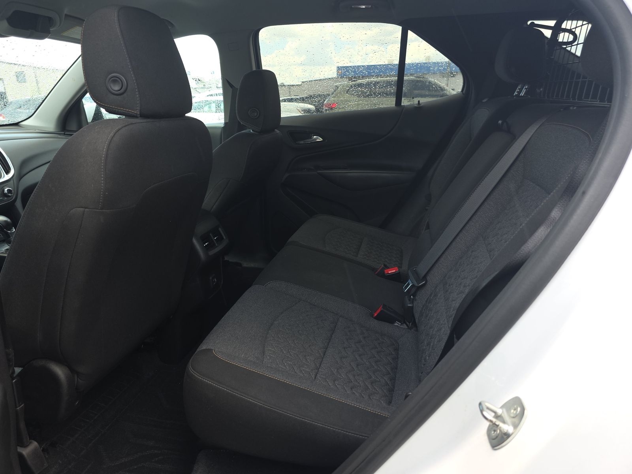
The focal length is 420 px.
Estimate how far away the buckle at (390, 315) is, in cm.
116.0
